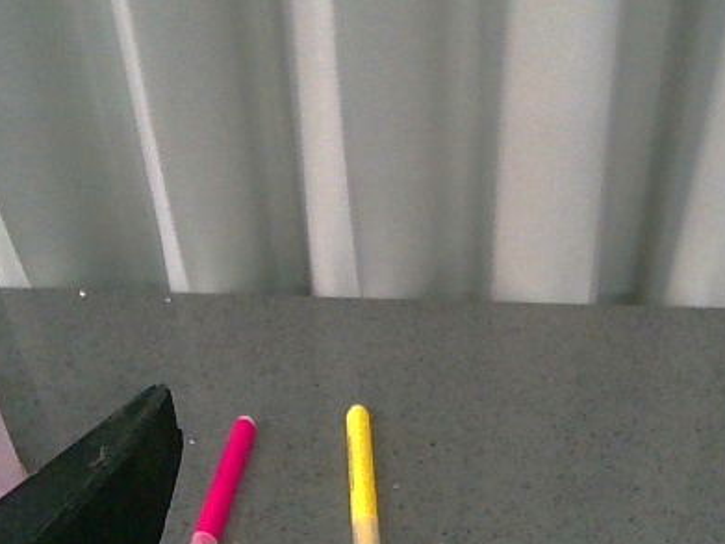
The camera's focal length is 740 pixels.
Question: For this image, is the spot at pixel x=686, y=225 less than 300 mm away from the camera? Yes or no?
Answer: no

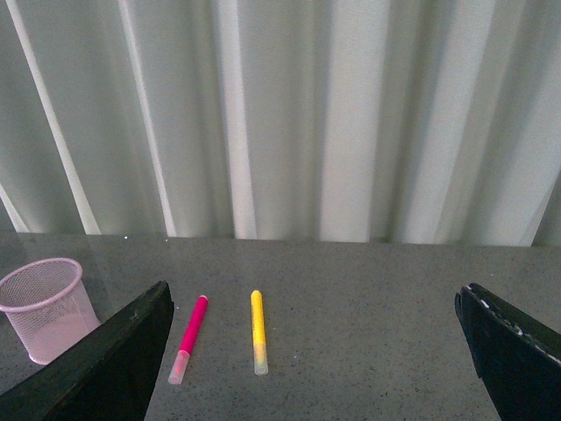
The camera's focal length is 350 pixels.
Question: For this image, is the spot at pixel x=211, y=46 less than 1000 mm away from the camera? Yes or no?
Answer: yes

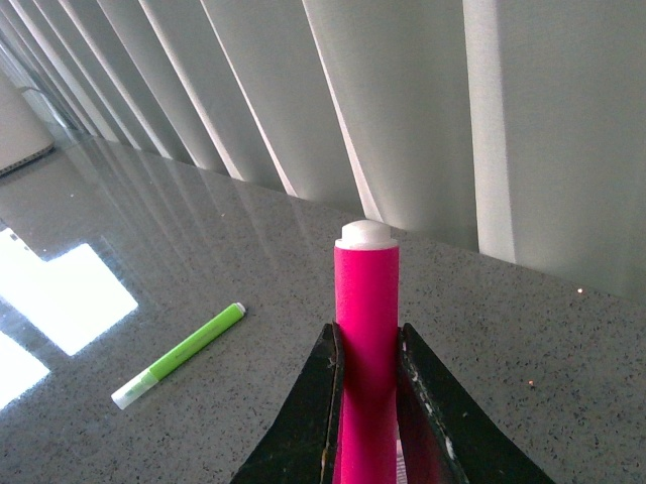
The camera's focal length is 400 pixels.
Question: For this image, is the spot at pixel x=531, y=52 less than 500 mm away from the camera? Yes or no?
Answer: yes

